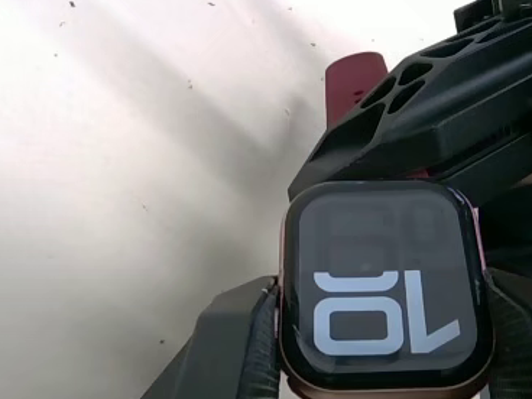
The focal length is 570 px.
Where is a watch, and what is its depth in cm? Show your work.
Location: (386, 333)
Opposite edges: (289, 381), (486, 381)
Apparent size = 486 - 289 = 197 px
Physical size ≈ 3.0 cm
Depth = focal length · physical size / apparent size = 570 · 3.0 / 197 = 8.7 cm
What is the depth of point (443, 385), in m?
0.084
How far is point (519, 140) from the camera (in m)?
0.120
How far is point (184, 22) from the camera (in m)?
0.197
